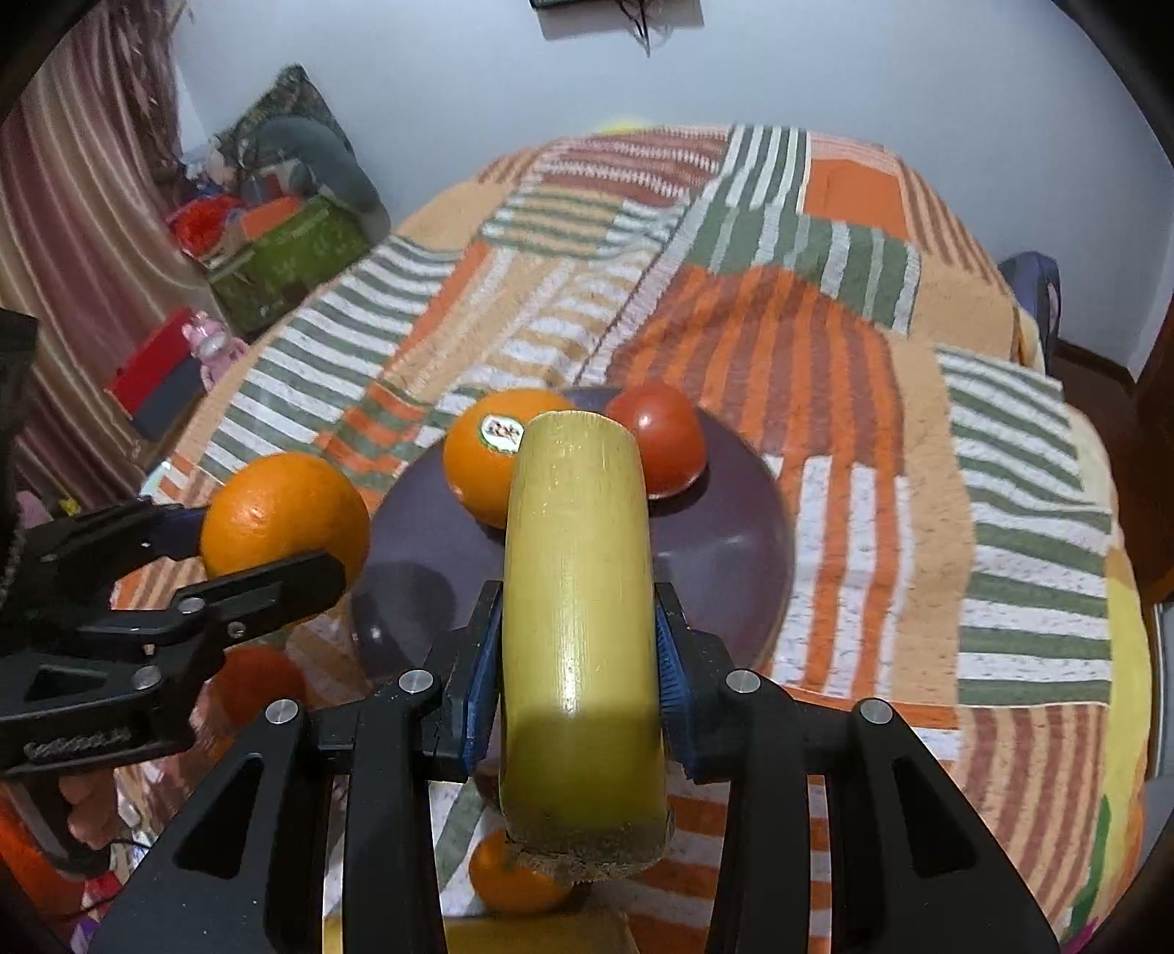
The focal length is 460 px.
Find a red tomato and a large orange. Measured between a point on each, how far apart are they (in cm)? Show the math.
Red tomato: at (662, 419), depth: about 17.7 cm
Large orange: at (483, 442), depth: about 17.1 cm
Difference in the image plane: about 7.0 cm
Depth difference = 17.7 - 17.1 = 0.6 cm
Total distance = sqrt(difference in the image plane^2 + depth difference^2) = sqrt(7.0^2 + 0.6^2) = 7.0 cm
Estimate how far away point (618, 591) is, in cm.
9.3
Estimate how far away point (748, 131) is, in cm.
41.5
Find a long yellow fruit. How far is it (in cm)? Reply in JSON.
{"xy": [585, 803], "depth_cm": 6.9}
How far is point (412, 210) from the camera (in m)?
1.27
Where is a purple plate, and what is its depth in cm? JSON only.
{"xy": [723, 534], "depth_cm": 17.7}
